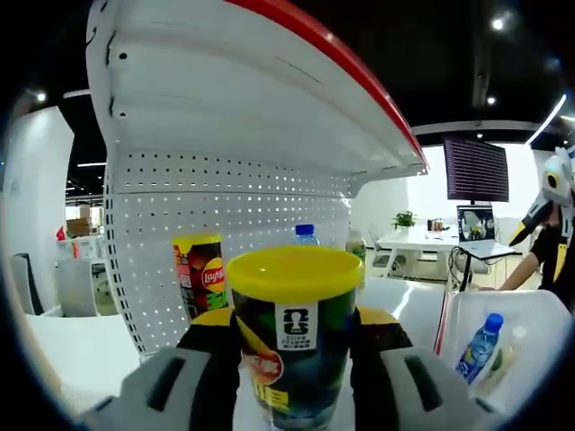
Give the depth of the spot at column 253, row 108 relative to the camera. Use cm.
18.0 centimeters
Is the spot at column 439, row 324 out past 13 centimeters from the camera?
yes
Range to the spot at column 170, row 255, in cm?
27.0 centimeters
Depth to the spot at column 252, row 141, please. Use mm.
289 millimeters
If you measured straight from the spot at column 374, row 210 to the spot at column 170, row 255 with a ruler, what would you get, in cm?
491.0 centimeters
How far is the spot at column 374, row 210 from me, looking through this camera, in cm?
460.5 centimeters
